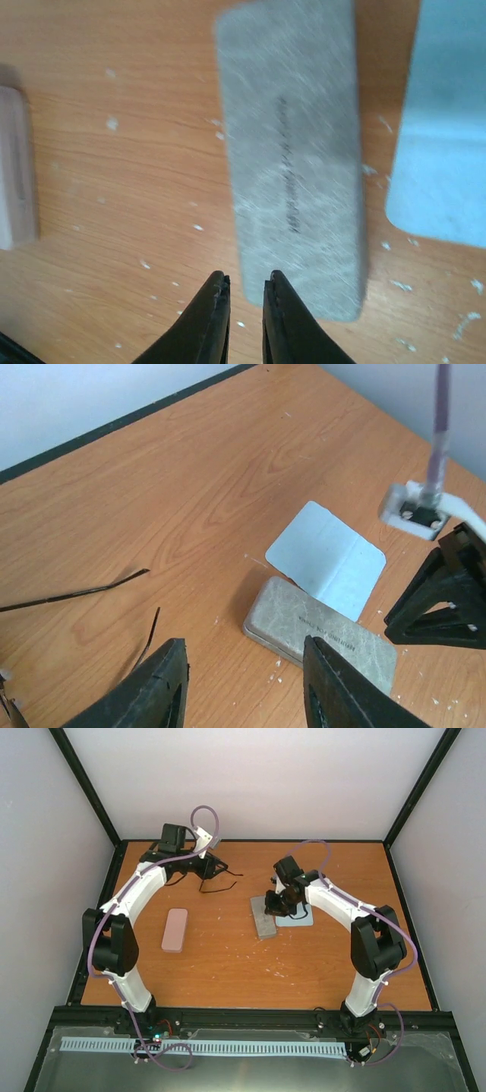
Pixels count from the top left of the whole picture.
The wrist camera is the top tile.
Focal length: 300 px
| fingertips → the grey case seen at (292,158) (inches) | 2.6 |
